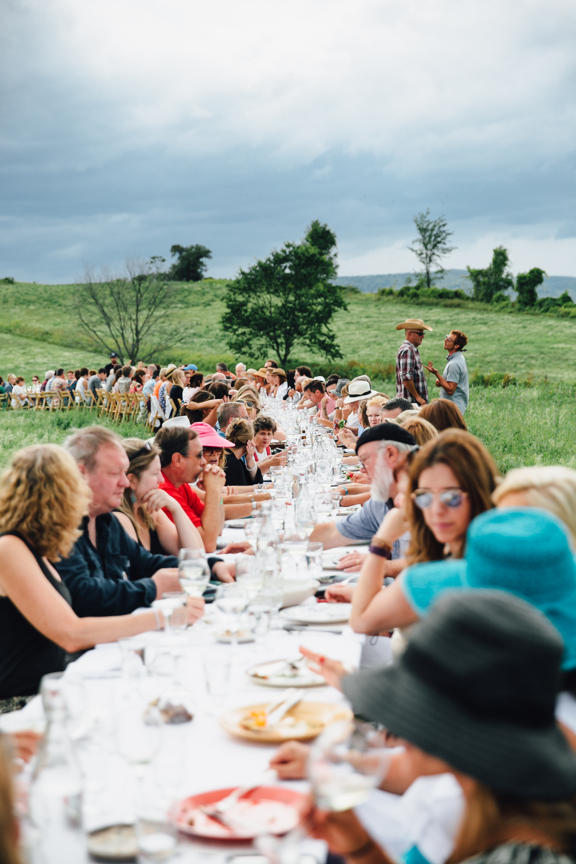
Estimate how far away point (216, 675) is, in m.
1.821
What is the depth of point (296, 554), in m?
2.941
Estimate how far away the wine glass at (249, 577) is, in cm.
241.6
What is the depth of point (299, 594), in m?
2.803
